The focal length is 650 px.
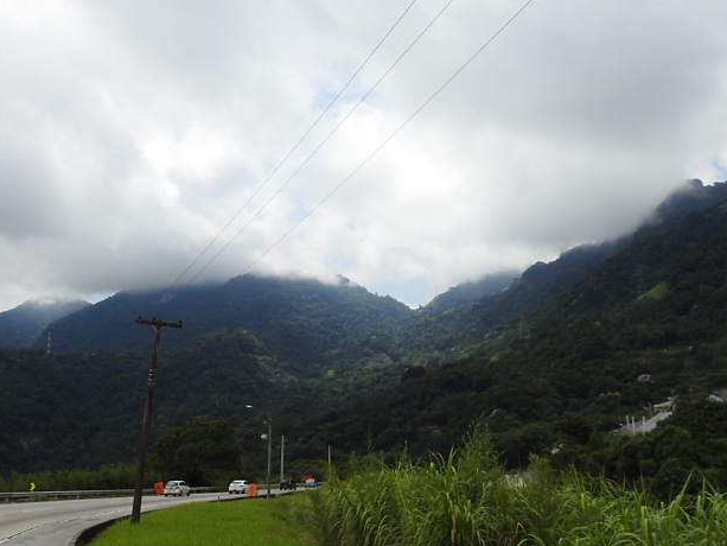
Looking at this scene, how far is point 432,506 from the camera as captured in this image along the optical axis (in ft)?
31.3

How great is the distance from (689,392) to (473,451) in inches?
3114

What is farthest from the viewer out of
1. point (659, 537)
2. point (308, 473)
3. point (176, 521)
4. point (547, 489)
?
point (308, 473)

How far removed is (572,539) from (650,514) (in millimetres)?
807

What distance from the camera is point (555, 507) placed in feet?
29.6

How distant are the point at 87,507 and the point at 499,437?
39.7 meters

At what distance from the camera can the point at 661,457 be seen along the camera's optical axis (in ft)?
124

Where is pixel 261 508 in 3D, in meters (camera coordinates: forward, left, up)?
(30.15, 4.58, -10.67)

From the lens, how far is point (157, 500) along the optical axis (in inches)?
1663

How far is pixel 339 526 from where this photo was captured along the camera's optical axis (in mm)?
12990

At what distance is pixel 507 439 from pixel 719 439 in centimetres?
2558

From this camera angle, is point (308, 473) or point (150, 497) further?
point (308, 473)

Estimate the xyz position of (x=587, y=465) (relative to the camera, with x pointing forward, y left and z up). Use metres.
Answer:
(36.70, -12.69, -10.91)

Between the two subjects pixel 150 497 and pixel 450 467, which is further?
pixel 150 497

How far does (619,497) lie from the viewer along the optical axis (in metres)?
7.63

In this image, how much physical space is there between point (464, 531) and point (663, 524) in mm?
3153

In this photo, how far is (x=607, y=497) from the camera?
27.7 feet

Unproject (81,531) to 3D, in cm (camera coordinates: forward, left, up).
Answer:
(1918, 799, -733)

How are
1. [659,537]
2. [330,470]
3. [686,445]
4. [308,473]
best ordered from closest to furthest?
[659,537] → [330,470] → [686,445] → [308,473]

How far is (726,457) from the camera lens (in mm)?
35539

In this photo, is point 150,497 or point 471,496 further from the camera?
point 150,497

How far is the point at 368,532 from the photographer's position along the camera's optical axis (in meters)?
11.2

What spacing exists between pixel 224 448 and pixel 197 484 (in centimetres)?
417
